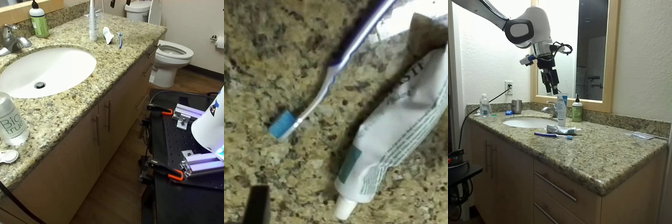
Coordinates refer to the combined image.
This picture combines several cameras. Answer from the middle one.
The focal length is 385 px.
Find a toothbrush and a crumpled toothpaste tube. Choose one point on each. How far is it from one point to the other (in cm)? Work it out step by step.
Toothbrush: pixel (357, 40), depth ≈ 26.9 cm
Crumpled toothpaste tube: pixel (403, 117), depth ≈ 28.1 cm
Offset in the image plane ≈ 6.4 cm
Depth offset = 28.1 − 26.9 = 1.2 cm
Straight-line distance = √(offset in the image plane² + depth offset²) = √(6.4² + 1.2²) = 6.5 cm
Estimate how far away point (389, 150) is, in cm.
29.1
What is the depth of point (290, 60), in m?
0.287
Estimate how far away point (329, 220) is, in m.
0.370
